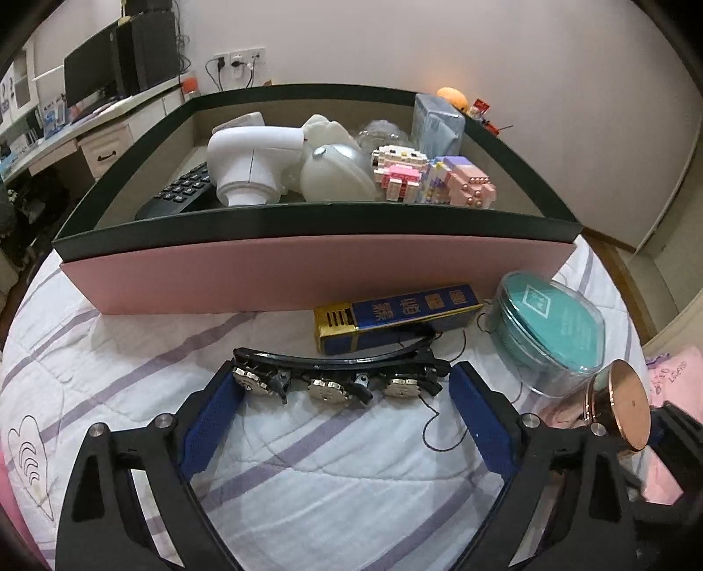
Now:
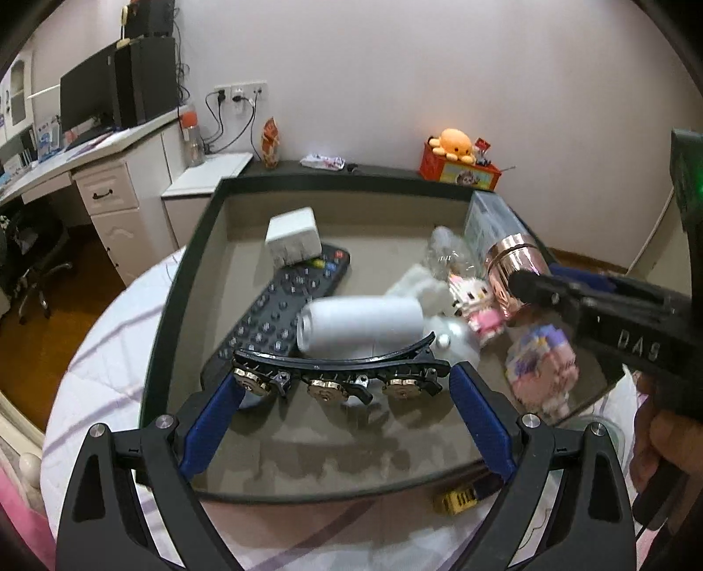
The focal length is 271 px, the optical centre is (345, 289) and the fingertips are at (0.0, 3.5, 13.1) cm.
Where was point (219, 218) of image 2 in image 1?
[183, 126]
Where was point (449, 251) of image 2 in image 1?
[383, 134]
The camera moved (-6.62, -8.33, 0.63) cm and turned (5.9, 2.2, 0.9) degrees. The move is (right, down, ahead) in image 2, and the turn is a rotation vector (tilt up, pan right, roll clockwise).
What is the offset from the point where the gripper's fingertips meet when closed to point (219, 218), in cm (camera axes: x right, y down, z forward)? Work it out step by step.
Same point in image 1: (183, 126)
Lens distortion: too large to triangulate
Depth ≈ 20.2 cm
Right of the camera ≈ -10.4 cm
Down from the camera ≈ -5.8 cm
From the fingertips = (right, down, depth) − fingertips = (-10.4, -5.8, 20.2) − (0.0, 3.5, 13.1) = (-10.4, -9.3, 7.1) cm
If I closed now, would that point be between the fingertips? no
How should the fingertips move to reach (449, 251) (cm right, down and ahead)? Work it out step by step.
Same point in image 1: (383, 134)
Lens distortion: too large to triangulate
Depth ≈ 21.5 cm
Right of the camera ≈ 8.8 cm
Down from the camera ≈ -3.2 cm
From the fingertips = (right, down, depth) − fingertips = (8.8, -3.2, 21.5) − (0.0, 3.5, 13.1) = (8.8, -6.7, 8.4) cm
If I closed now, would that point be between the fingertips? no
